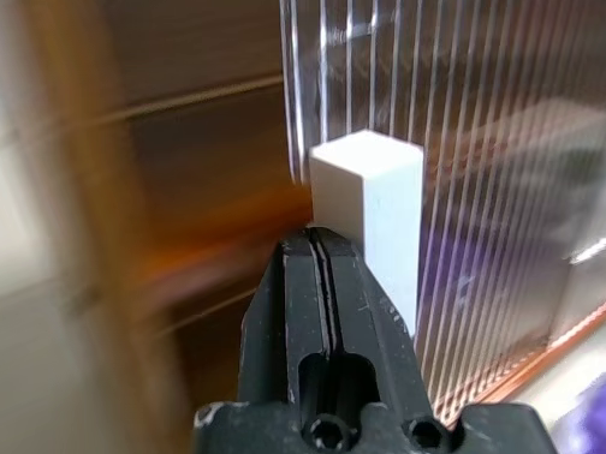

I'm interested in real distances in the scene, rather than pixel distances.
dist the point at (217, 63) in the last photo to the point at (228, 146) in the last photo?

1.9 centimetres

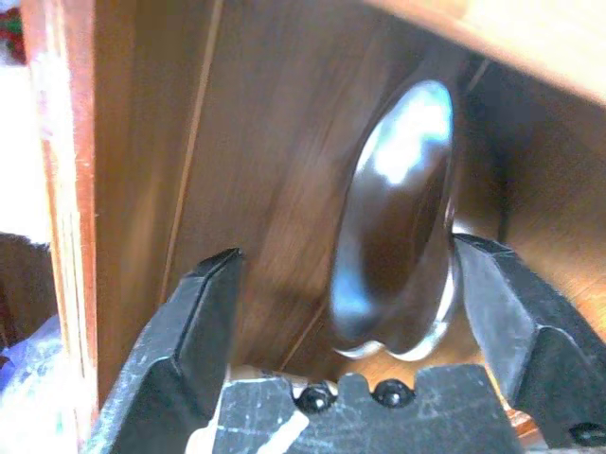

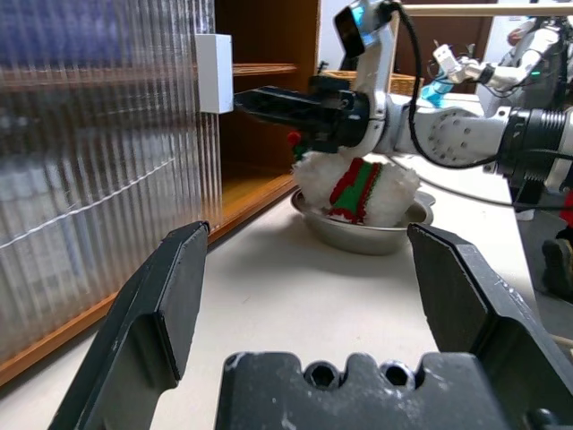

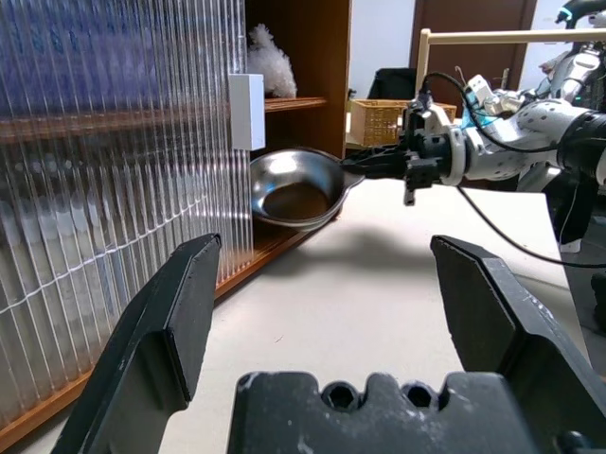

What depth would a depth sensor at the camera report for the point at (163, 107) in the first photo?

9.7 centimetres

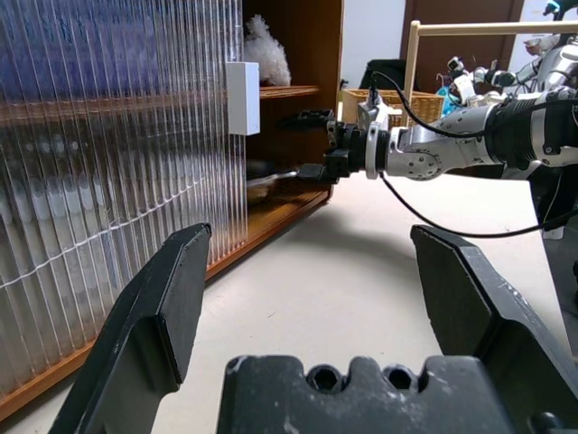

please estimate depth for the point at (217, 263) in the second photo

10.0 centimetres

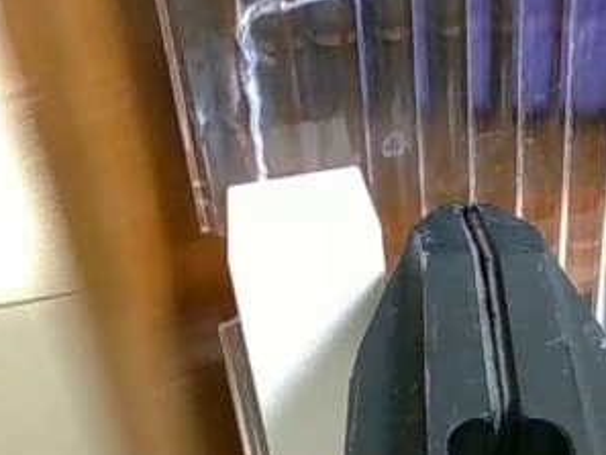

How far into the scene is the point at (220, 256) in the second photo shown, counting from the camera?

10.8 centimetres

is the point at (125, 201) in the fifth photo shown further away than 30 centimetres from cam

No

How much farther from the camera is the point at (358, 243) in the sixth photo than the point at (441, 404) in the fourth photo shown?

4.1 centimetres

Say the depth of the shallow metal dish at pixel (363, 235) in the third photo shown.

32.4 centimetres

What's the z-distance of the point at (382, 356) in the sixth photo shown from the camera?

8.0 centimetres

